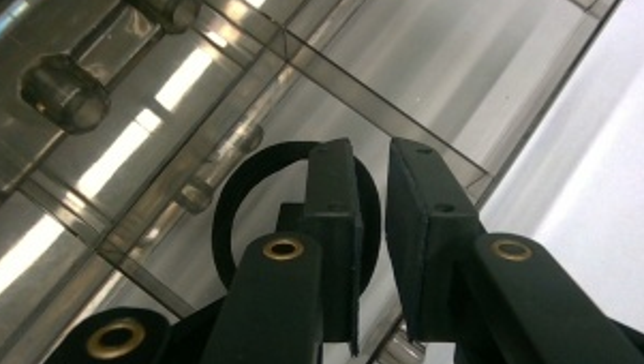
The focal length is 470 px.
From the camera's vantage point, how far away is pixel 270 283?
6.8 centimetres

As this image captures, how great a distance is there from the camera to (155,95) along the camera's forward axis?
176mm

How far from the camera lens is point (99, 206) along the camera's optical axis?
164 mm

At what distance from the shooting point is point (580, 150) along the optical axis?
0.166 m

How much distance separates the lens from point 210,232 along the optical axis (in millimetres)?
161

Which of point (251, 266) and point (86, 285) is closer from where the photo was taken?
point (251, 266)

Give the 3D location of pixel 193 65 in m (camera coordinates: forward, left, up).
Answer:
(0.180, 0.049, 0.044)

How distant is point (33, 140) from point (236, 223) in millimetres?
80

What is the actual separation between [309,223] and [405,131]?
9.7 cm

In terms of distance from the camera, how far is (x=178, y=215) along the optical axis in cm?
16.2

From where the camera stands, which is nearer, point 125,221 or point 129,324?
point 129,324

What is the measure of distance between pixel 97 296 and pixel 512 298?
138mm

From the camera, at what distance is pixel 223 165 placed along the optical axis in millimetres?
166

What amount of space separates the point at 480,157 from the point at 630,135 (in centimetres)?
5.7

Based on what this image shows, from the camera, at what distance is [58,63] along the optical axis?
81mm

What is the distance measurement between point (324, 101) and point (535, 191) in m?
0.083

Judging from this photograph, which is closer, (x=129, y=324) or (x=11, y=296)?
(x=129, y=324)

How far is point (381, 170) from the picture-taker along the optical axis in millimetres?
166

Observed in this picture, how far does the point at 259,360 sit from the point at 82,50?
0.063 metres

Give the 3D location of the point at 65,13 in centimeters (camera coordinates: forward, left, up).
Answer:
(7.8, 4.2, 2.8)

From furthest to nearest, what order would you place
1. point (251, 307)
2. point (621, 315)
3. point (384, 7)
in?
point (384, 7) > point (621, 315) > point (251, 307)

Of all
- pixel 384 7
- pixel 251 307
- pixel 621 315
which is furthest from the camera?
pixel 384 7

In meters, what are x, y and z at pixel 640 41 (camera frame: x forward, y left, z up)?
(0.178, -0.124, 0.055)
